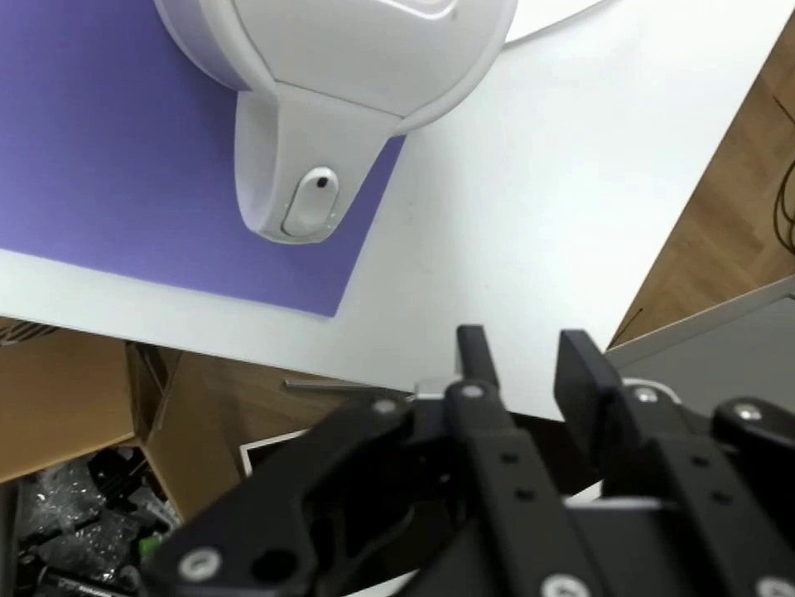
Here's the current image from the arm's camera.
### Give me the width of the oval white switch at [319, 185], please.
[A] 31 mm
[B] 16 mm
B

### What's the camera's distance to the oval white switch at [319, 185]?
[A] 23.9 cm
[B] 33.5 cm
A

